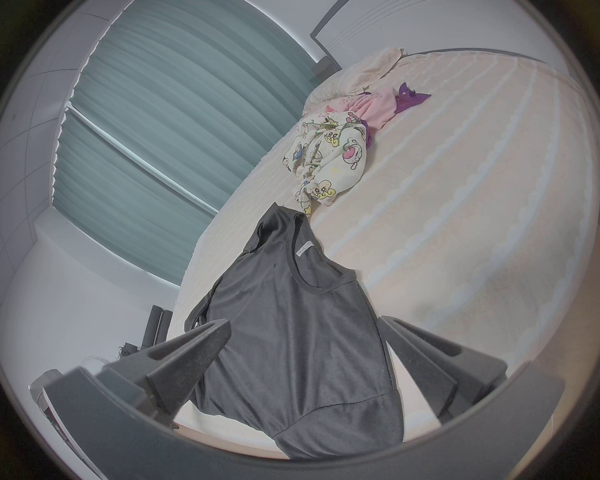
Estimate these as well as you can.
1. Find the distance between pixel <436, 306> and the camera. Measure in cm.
Approximately 11.7 cm
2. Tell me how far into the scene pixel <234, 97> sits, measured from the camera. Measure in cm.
Approximately 107.0 cm
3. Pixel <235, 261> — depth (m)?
Approximately 0.476 m
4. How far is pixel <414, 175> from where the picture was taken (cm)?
Approximately 19.9 cm
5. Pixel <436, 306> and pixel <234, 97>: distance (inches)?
Approximately 69.6 in
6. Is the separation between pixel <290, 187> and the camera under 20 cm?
No
